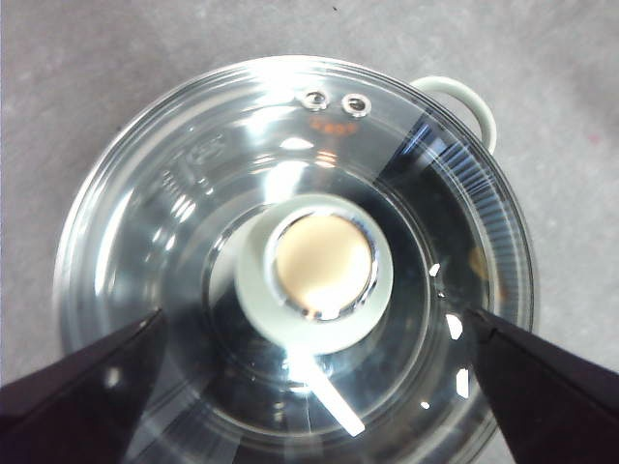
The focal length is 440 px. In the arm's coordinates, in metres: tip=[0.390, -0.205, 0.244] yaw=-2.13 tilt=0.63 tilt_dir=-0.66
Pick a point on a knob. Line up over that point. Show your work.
Knob: at (321, 270)
Spot straight below the gripper: (307, 330)
Offset right in the picture ≈ 0.005 m
Offset up in the picture ≈ 0.023 m
Picture right, in the arm's axes = (cos(yaw), sin(yaw)) = (cos(-2.13), sin(-2.13)) = (-0.531, -0.848)
Picture up, in the arm's axes = (-sin(yaw), cos(yaw)) = (0.848, -0.531)
Move = offset right × picture right + offset up × picture up = 0.005 × (-0.531, -0.848) + 0.023 × (0.848, -0.531) = (0.017, -0.016) m
New position = tip + move = (0.390, -0.205) + (0.017, -0.016) = (0.407, -0.221) m
Length of the move = √(0.017² + (-0.016)²) = 0.023 m
Already lined up (within 0.02 m)? 0.023 ≥ 0.02, so no
